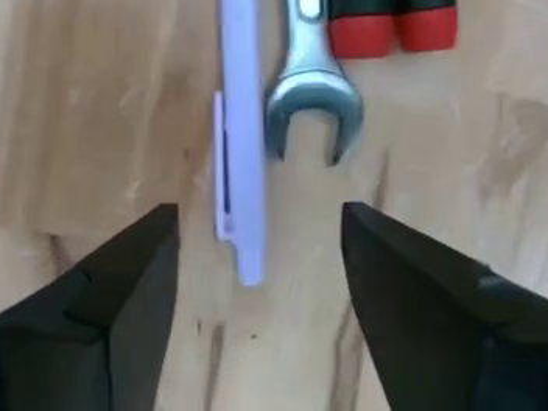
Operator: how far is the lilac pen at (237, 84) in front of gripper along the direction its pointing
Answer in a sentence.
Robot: The forward distance from the fingertips along the gripper's pointing direction to the lilac pen at (237, 84) is 2.6 centimetres.
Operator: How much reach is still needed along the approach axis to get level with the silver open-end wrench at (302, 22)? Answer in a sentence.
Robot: The forward offset of the silver open-end wrench at (302, 22) from the gripper's fingertips along the tool axis is 2.9 centimetres.
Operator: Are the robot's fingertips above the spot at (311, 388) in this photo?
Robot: Yep.
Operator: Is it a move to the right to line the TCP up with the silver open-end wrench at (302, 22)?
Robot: yep
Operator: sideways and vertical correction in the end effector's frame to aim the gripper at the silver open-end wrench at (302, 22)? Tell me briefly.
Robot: You'd move 1.1 centimetres to the right and 3.8 centimetres up.
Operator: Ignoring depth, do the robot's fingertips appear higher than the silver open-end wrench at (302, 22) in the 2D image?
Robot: Nope.
